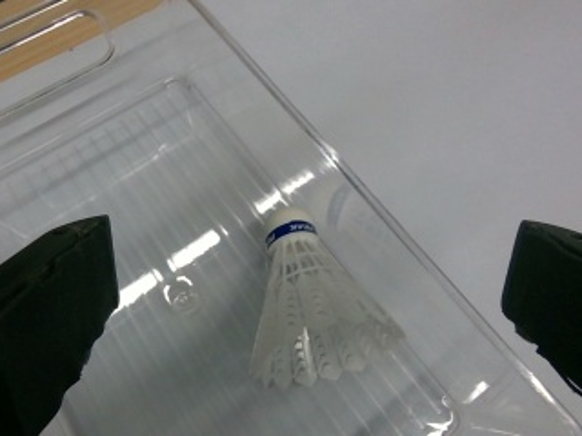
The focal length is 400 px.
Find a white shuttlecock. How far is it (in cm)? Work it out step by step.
Location: (324, 329)
Endpoints: (255, 343), (344, 271)
Apparent span = √((344 − 255)² + (343 − 271)²) = 114 px
Physical span ≈ 5.8 cm
Distance from the camera = focal length × physical span / apparent span = 400 × 5.8 / 114 = 20.4 cm
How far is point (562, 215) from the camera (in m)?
0.223
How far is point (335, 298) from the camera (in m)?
0.200
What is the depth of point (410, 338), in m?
0.198
